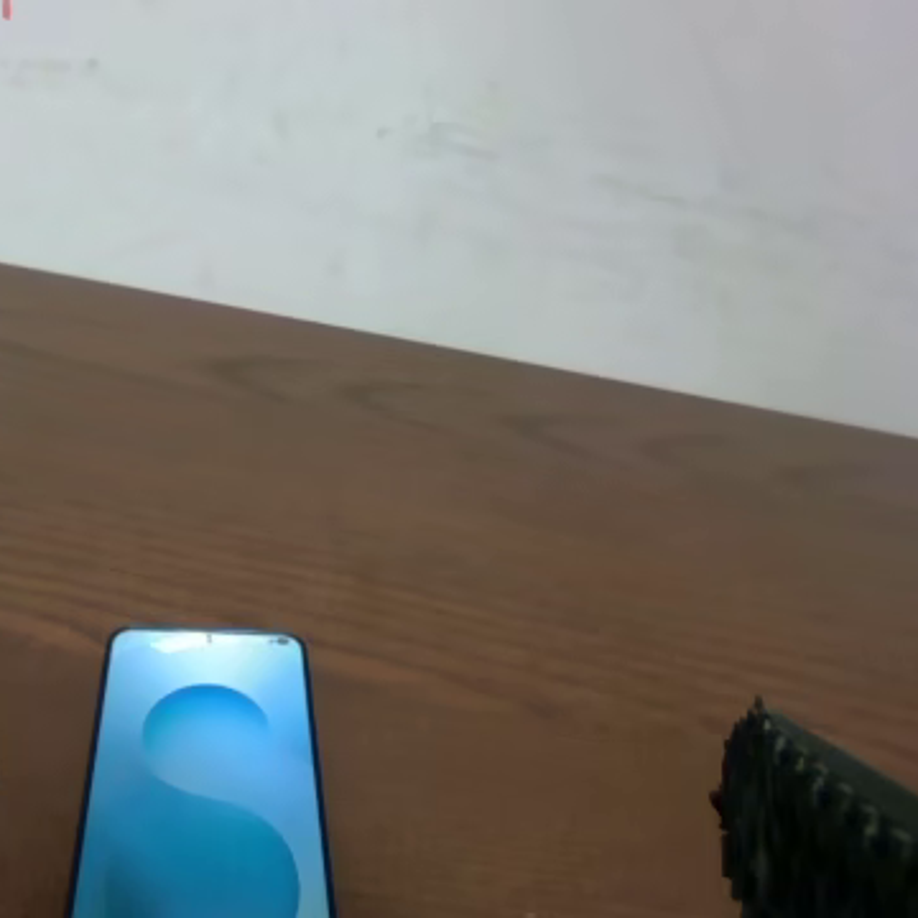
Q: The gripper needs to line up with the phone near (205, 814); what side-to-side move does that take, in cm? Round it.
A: left by 5
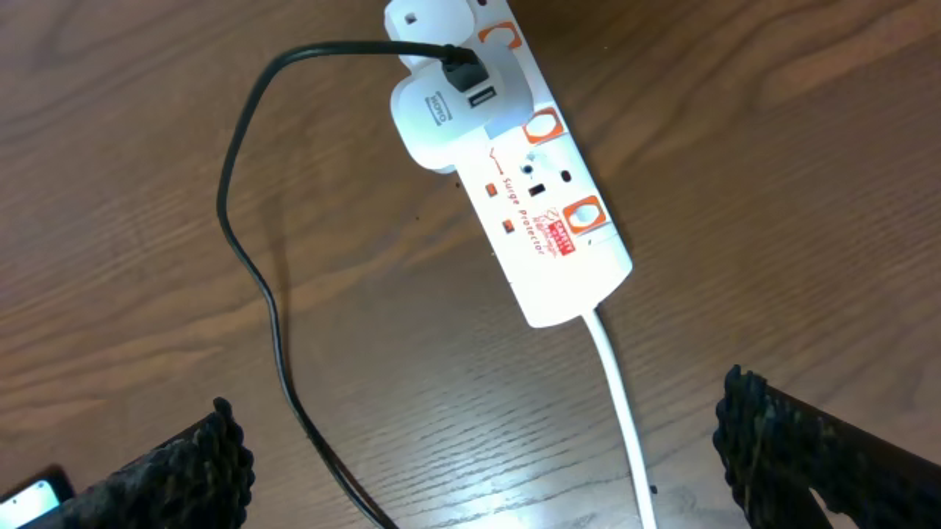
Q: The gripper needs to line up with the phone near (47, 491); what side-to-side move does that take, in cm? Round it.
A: left by 30
